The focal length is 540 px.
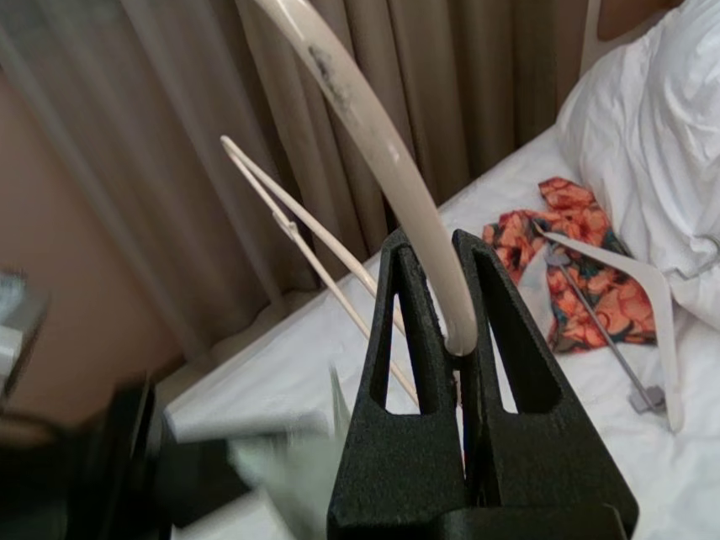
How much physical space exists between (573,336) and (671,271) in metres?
0.197

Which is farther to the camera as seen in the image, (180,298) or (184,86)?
(180,298)

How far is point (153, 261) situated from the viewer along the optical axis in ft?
5.802

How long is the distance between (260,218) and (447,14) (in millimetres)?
934

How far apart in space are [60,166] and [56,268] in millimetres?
303

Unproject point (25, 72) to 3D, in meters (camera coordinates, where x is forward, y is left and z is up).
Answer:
(1.301, 0.776, 0.460)

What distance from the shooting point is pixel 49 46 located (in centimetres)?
134.2

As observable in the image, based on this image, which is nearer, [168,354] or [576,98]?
[576,98]

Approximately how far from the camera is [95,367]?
5.939 ft

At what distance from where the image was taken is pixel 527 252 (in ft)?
3.370

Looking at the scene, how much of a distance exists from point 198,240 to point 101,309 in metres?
0.363

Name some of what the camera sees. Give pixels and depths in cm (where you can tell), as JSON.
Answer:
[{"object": "wide white hanger", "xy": [662, 294]}, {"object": "orange-red floral garment", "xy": [590, 275], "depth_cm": 95.8}]

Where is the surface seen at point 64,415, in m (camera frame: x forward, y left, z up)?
(1.802, 0.951, -0.468)

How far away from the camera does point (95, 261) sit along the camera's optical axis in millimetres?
1672

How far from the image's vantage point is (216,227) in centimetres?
186.3

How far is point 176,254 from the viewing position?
1818 millimetres

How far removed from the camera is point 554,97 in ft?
6.536

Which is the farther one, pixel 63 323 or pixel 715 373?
pixel 63 323
